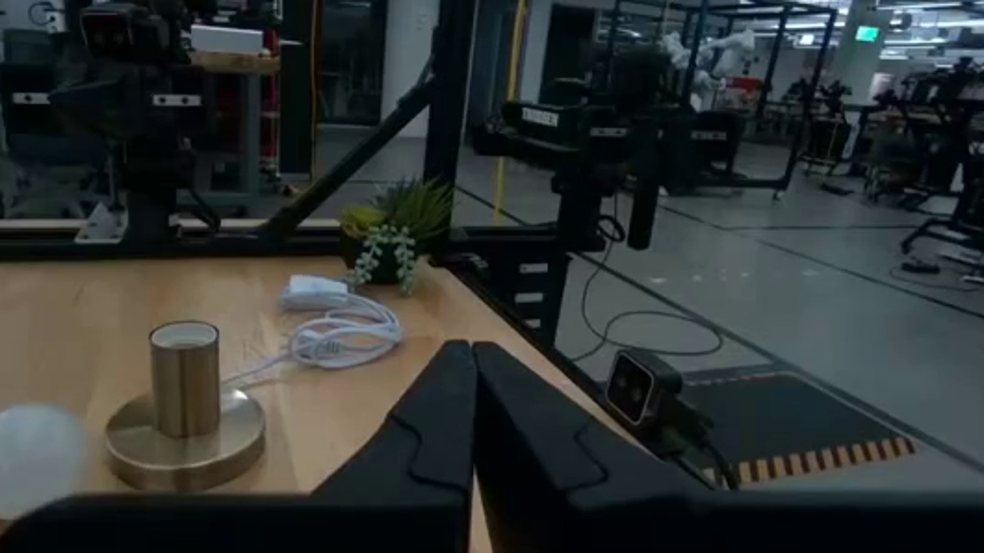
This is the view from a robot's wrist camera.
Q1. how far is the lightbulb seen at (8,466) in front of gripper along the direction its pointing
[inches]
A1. 6.1

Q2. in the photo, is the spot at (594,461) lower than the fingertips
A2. Yes.

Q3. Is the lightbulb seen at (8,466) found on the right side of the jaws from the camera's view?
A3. No.

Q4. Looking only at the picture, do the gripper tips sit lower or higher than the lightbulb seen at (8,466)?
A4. Higher.

